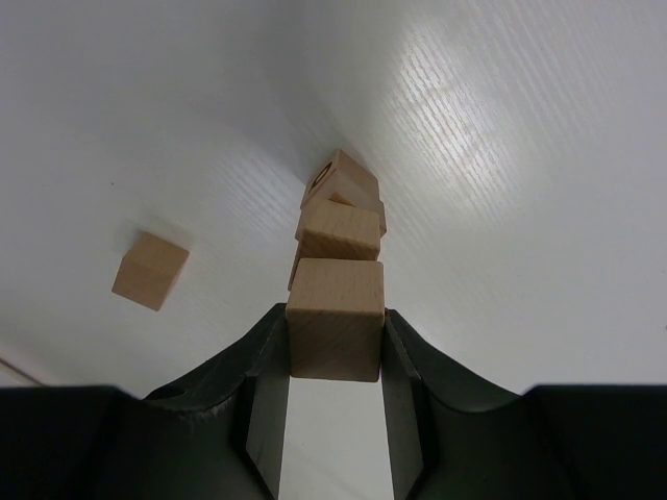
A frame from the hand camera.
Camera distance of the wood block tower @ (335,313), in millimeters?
126
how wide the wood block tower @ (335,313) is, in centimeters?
3
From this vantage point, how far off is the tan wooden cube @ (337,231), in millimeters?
151
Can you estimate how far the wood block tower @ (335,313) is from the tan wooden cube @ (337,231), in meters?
0.04
